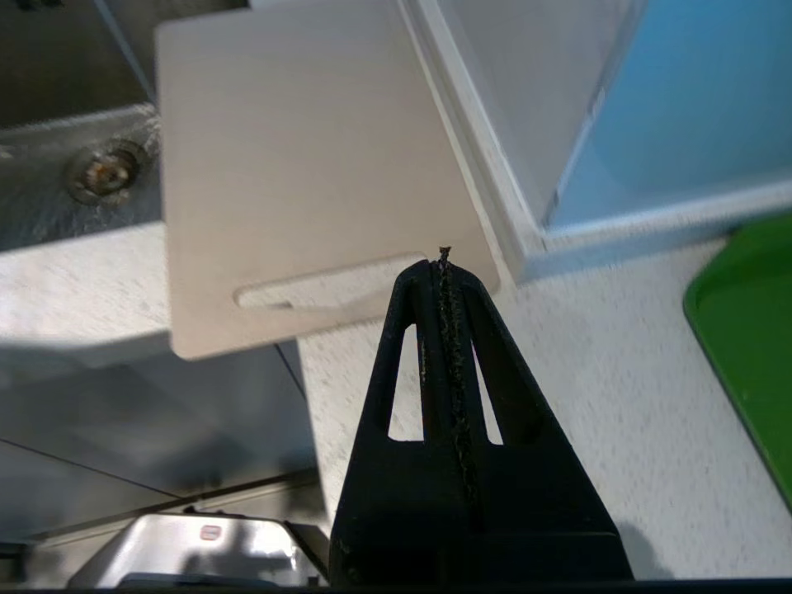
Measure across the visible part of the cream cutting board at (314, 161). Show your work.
Actual span: about 24.5 cm
Endpoints: (163, 194), (446, 134)
Apparent span = sqrt((446 - 163)^2 + (194 - 134)^2) = 289 px
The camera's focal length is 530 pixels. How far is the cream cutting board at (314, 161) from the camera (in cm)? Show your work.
Distance from the camera = focal length * actual span / apparent span = 530 * 24.5 / 289 = 44.9 cm
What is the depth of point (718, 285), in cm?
38.3
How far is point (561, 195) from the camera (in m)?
0.322
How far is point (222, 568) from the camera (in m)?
0.839
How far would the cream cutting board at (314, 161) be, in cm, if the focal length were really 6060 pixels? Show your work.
Distance from the camera = focal length * actual span / apparent span = 6060 * 24.5 / 289 = 513.7 cm
